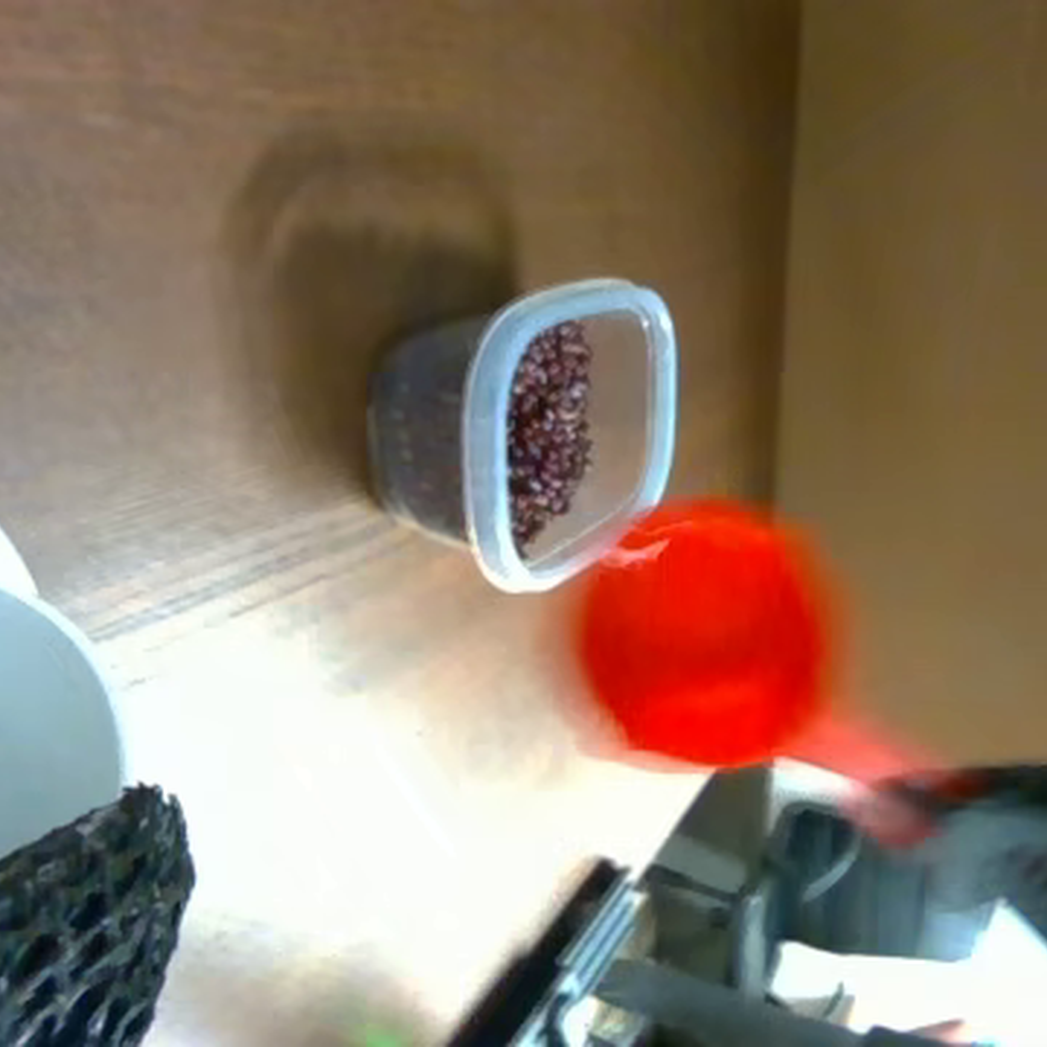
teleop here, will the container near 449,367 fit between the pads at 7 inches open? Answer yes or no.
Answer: Yes.
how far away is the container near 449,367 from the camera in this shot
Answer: 14.1 inches.
